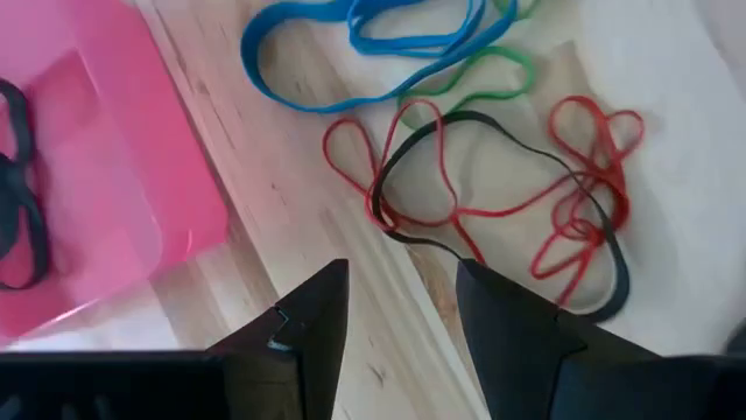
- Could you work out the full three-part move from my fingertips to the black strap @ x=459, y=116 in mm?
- 34 mm right, 35 mm up and 110 mm forward
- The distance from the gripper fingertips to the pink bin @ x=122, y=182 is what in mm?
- about 241 mm
